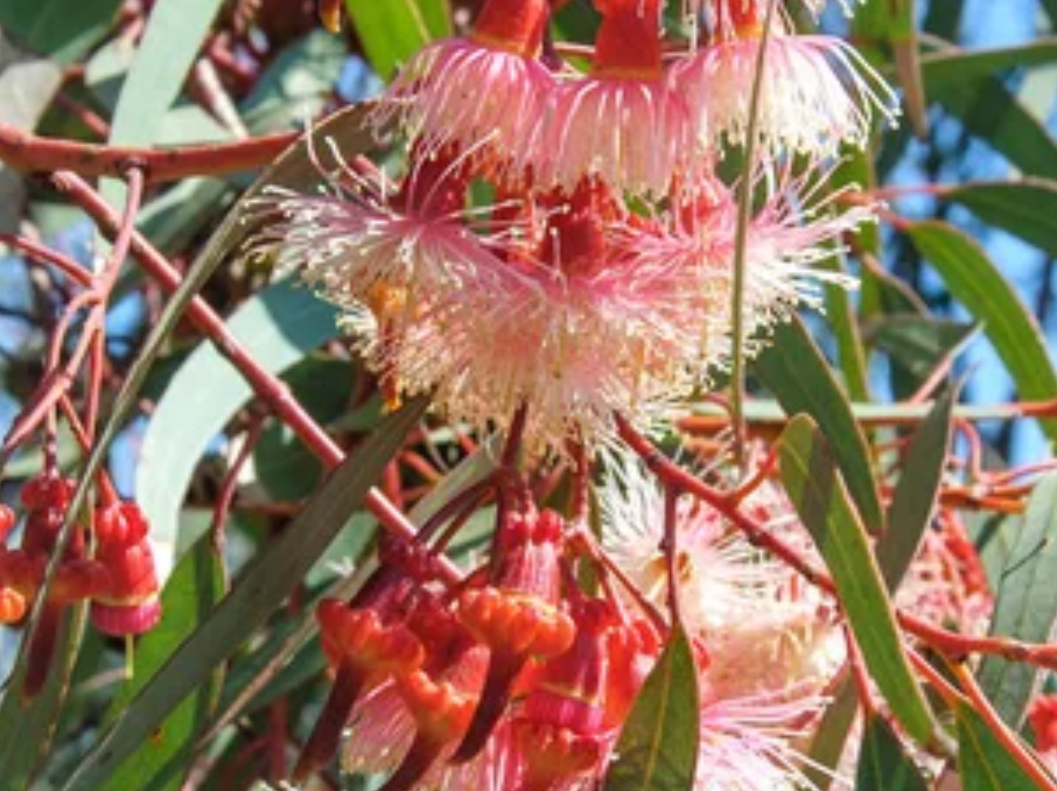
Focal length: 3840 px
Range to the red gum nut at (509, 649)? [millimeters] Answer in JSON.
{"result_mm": 452}

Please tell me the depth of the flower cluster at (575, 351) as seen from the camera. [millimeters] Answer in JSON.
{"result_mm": 474}

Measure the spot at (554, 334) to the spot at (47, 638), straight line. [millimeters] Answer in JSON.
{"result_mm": 81}

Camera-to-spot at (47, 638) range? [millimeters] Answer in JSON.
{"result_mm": 497}

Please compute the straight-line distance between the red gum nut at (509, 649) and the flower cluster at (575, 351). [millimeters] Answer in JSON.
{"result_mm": 42}

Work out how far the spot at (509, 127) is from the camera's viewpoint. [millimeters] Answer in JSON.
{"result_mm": 458}

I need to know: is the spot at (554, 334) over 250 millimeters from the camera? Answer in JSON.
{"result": true}

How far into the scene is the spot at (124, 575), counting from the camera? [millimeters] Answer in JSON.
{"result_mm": 499}

